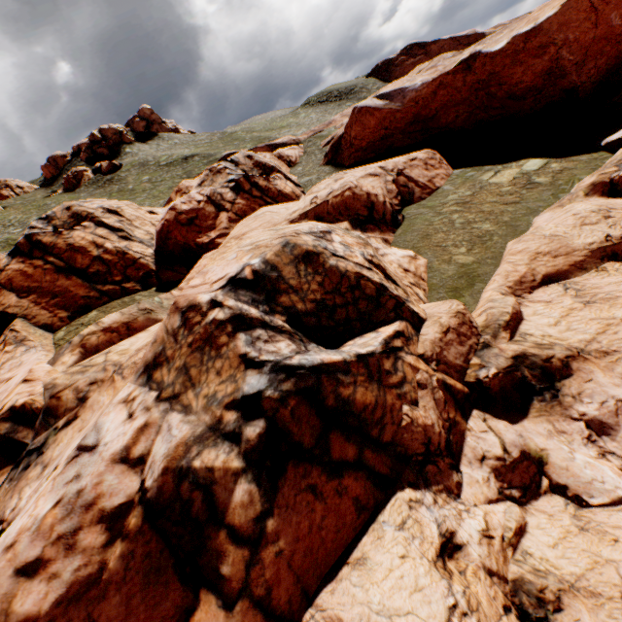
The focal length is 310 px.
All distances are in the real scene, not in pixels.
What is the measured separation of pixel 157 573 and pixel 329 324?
23.2 ft

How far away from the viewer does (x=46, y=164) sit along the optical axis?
68.1m

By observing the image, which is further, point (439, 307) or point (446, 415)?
point (439, 307)

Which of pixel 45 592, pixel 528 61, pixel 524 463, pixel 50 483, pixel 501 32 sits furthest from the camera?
pixel 501 32

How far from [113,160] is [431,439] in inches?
3133

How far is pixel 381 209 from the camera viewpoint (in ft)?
69.9

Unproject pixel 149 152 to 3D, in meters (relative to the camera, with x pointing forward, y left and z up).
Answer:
(65.75, 34.21, 33.59)

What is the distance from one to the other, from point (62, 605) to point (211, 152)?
66.3m

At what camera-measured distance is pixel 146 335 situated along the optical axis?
56.8ft

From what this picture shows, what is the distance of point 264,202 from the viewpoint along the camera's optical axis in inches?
1120

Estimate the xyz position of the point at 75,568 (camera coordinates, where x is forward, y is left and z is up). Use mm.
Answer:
(5938, 4500, -4908)

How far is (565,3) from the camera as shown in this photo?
81.1ft

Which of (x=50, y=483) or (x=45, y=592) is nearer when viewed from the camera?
(x=45, y=592)

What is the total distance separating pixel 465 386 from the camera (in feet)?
32.9

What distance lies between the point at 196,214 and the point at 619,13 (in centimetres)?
3823

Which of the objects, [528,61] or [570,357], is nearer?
[570,357]

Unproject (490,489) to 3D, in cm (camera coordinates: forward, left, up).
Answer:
(821, -473, -471)

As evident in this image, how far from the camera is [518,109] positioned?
99.6 ft

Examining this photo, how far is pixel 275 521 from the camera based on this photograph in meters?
6.52

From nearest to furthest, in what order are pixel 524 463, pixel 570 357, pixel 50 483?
1. pixel 50 483
2. pixel 524 463
3. pixel 570 357

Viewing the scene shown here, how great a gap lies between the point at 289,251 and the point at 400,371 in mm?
5127

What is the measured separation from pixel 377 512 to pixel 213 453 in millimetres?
4087

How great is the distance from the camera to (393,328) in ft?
31.7
